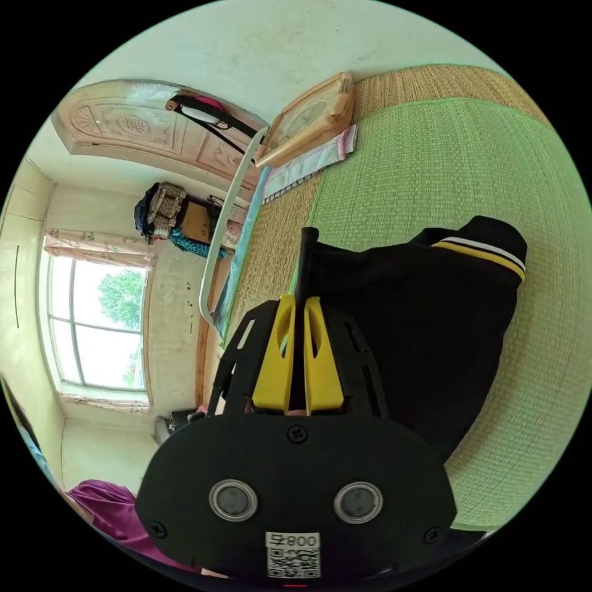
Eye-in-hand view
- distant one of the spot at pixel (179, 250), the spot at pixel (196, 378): the spot at pixel (196, 378)
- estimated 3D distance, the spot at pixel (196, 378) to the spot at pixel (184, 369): 0.30 m
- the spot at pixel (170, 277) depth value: 2.05 m
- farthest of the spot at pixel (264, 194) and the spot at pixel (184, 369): the spot at pixel (184, 369)
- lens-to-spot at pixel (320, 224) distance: 0.34 m
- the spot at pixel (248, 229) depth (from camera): 0.58 m
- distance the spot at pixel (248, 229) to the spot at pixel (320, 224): 0.35 m
